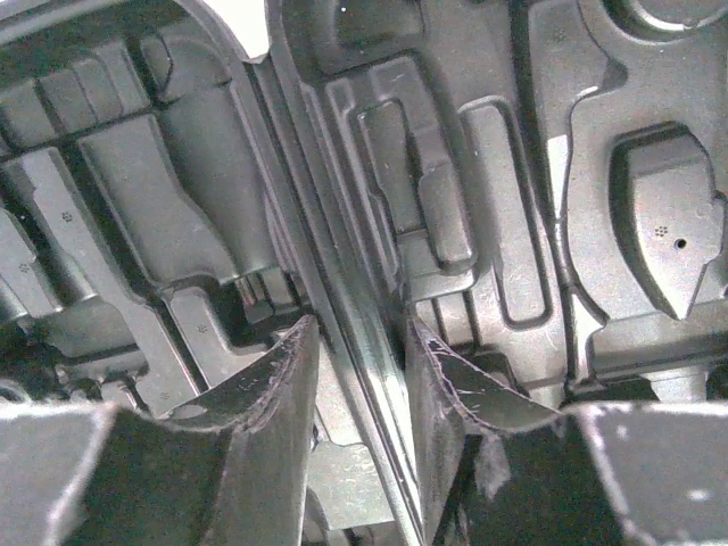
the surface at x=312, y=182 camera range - 12.9 centimeters.
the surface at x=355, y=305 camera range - 14.0 centimeters.
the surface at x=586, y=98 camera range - 12.3 centimeters.
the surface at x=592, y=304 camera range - 14.3 centimeters.
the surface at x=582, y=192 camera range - 13.2 centimeters.
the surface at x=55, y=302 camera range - 15.2 centimeters.
